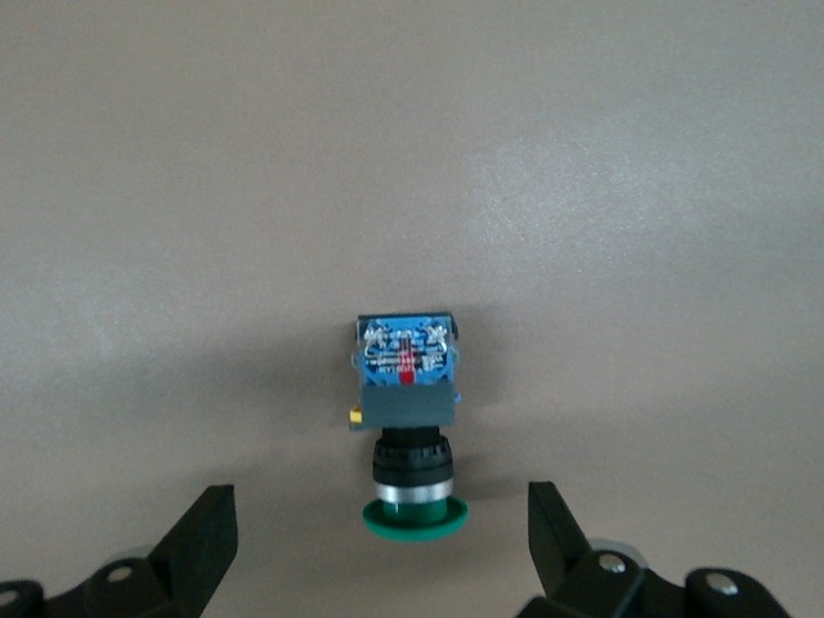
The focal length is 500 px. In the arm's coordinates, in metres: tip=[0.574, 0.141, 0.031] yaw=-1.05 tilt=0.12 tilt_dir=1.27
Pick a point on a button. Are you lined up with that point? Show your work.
Button: pixel (408, 419)
Going straight down, the gripper lands at: (385, 482)
Gap right in the image ≈ 0.008 m
Gap up in the image ≈ 0.022 m
Image right, in the arm's axes = (cos(yaw), sin(yaw)) = (cos(-1.05), sin(-1.05)) = (0.498, -0.867)
Image up, in the arm's axes = (-sin(yaw), cos(yaw)) = (0.867, 0.498)
Move = gap right * image right + gap up * image up = 0.008 * (0.498, -0.867) + 0.022 * (0.867, 0.498) = (0.023, 0.004) m
Goal = tip + move = (0.574, 0.141) + (0.023, 0.004) = (0.597, 0.145) m
Length of the move = sqrt(0.023^2 + 0.004^2) = 0.023 m
Lined up (within 0.02 m)? 0.023 >= 0.02, so no
